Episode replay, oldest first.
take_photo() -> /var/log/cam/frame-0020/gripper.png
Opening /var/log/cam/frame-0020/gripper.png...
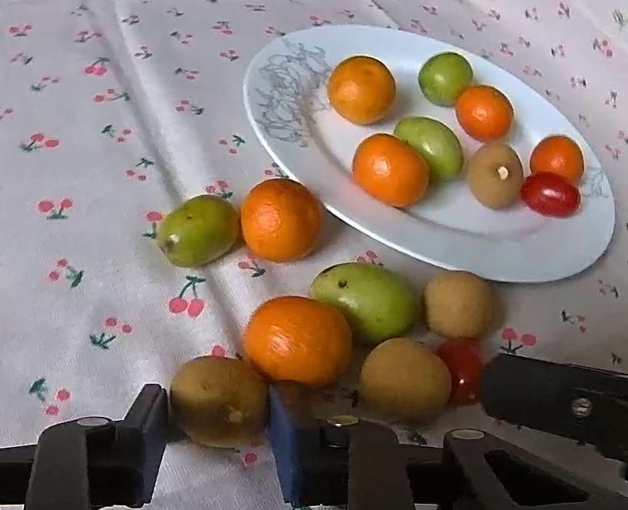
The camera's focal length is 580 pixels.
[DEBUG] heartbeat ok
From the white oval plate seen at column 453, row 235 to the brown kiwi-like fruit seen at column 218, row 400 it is 13 centimeters.
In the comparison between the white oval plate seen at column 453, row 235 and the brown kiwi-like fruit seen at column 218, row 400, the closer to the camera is the brown kiwi-like fruit.
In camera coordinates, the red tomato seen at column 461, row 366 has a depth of 19 centimeters.
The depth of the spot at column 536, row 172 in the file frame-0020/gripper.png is 28 centimeters.
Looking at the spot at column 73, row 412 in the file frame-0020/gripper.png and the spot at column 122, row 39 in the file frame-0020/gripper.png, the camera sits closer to the spot at column 73, row 412 in the file frame-0020/gripper.png.
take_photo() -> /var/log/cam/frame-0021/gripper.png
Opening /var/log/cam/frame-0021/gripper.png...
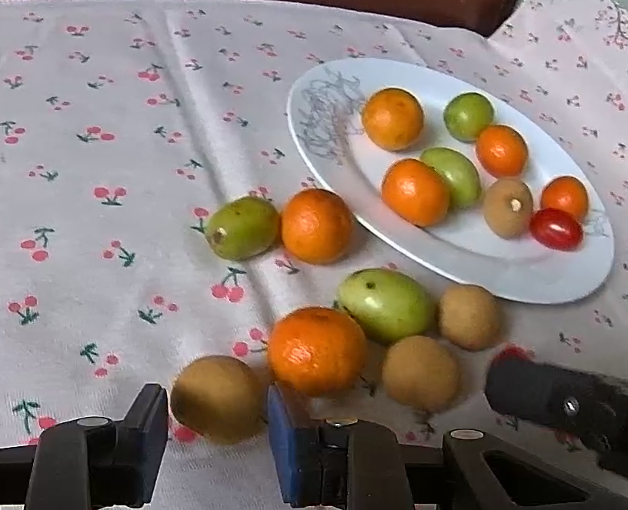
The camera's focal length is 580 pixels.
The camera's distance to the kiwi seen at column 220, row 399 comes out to 16 centimeters.
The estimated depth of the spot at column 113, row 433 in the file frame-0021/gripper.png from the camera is 11 centimeters.
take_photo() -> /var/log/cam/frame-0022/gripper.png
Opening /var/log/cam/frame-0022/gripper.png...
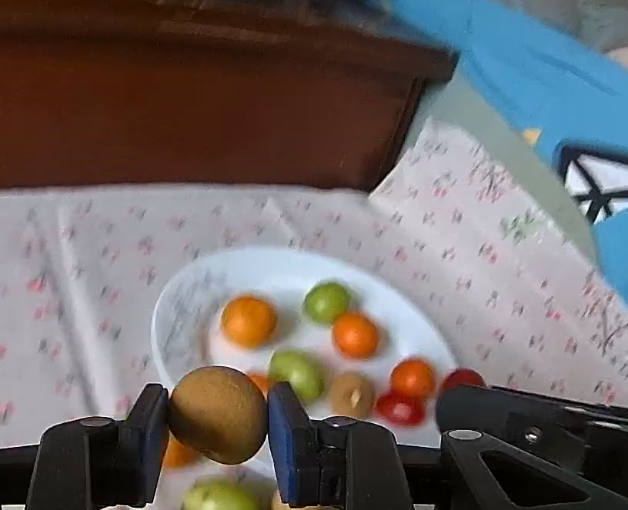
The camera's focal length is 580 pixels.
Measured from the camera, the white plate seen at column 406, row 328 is 41 centimeters away.
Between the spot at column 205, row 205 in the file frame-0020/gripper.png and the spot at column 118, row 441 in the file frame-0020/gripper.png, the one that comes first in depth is the spot at column 118, row 441 in the file frame-0020/gripper.png.
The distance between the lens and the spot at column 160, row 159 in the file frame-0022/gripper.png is 45 centimeters.
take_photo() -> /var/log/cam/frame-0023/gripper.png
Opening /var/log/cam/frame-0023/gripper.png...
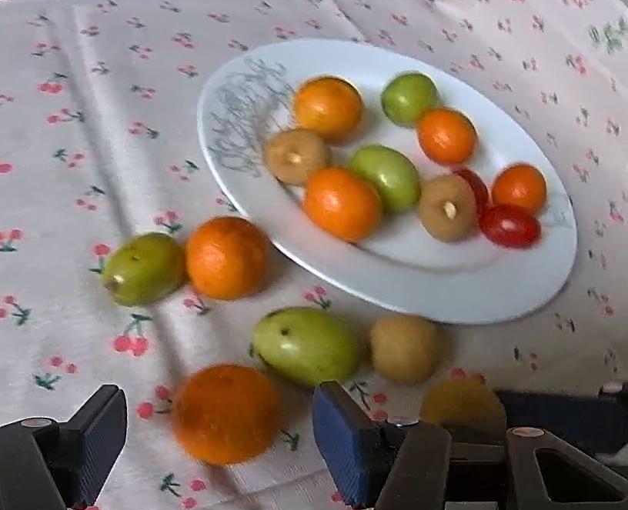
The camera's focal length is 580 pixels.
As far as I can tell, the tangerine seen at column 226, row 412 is 16 centimeters from the camera.
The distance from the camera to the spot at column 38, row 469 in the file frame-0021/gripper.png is 8 centimeters.
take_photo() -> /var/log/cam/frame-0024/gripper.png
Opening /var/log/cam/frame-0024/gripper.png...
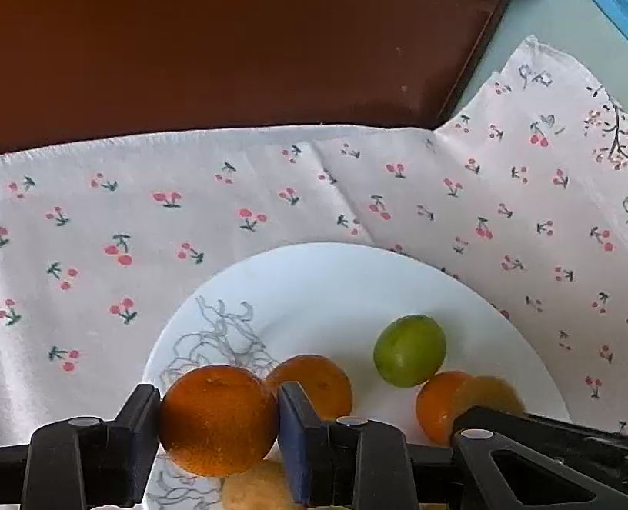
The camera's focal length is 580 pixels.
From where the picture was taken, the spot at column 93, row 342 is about 22 centimeters away.
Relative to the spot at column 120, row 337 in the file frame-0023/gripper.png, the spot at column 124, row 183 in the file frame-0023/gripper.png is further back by 5 centimeters.
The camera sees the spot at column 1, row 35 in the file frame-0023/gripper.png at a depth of 28 centimeters.
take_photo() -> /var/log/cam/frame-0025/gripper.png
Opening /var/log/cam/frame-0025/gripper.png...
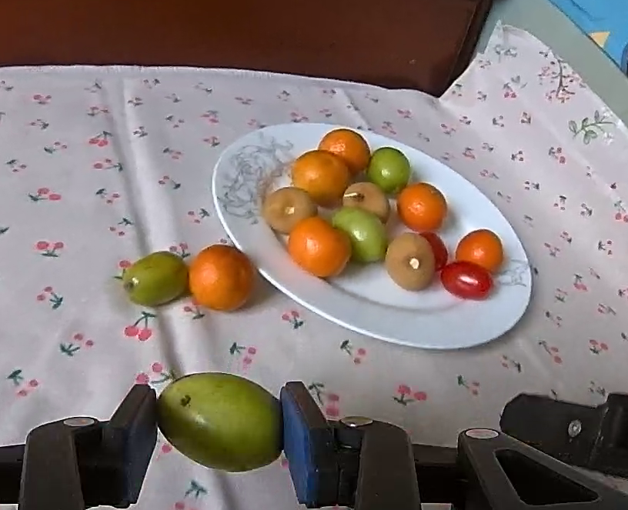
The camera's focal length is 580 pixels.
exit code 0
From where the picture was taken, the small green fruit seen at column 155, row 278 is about 25 centimeters away.
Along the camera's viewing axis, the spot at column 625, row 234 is 40 centimeters out.
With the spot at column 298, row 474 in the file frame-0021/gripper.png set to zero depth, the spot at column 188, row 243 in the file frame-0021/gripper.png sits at 13 centimeters.
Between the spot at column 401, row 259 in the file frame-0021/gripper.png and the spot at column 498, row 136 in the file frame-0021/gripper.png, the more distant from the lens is the spot at column 498, row 136 in the file frame-0021/gripper.png.
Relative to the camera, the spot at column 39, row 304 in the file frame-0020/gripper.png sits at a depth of 18 centimeters.
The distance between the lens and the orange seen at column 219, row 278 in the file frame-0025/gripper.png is 26 centimeters.
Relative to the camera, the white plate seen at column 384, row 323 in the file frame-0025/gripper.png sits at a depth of 28 centimeters.
